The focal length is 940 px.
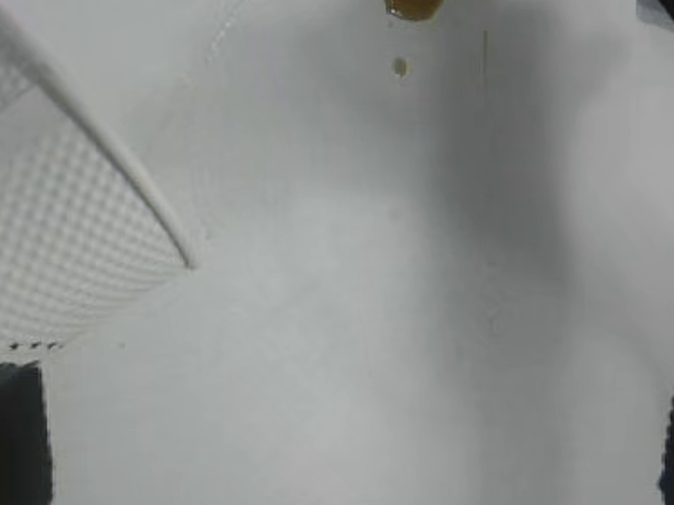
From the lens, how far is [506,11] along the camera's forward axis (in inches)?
13.77

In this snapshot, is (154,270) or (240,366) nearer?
(154,270)

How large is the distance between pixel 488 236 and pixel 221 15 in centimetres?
14.4

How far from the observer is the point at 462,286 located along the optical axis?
37.2 cm

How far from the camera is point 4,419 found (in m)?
0.113

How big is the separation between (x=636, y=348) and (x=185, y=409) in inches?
9.01

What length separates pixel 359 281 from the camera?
34.6 cm

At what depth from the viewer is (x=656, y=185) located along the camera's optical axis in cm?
42.5

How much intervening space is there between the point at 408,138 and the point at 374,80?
0.027 metres

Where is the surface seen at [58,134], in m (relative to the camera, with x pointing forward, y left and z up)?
(0.183, 0.054, 0.023)

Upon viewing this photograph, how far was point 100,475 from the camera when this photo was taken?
12.15 inches

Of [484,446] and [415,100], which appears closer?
[415,100]

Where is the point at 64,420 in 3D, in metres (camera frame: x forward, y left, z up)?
(0.299, 0.085, -0.052)

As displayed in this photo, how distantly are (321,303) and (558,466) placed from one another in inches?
6.38

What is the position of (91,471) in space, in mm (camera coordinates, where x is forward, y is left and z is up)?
(307, 78, -70)

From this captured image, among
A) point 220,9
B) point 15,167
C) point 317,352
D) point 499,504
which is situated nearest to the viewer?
point 15,167

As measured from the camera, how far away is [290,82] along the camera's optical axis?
12.04 inches

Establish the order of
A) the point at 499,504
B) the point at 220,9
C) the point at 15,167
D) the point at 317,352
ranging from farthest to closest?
the point at 499,504 > the point at 317,352 > the point at 220,9 > the point at 15,167

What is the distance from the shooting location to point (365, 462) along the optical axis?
36.9 centimetres

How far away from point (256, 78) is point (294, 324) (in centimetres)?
9.2

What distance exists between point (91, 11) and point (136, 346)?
0.357 ft

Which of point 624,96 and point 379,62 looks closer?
point 379,62

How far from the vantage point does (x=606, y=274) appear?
418 mm
